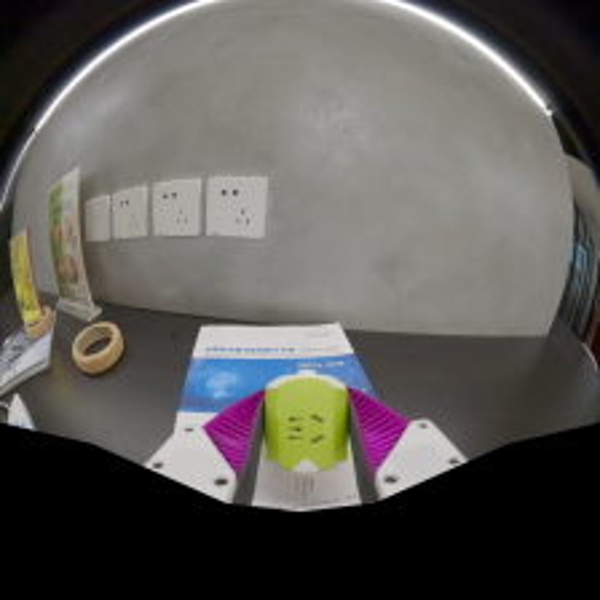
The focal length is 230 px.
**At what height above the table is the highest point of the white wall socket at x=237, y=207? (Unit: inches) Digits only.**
8.9

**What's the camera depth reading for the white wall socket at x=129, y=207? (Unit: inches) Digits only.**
11.6

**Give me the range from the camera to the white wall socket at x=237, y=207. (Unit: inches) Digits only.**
11.9

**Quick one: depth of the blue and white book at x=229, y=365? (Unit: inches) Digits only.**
10.4

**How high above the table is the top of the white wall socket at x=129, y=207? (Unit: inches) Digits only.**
8.7

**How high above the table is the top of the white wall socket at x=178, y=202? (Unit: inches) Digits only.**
8.7

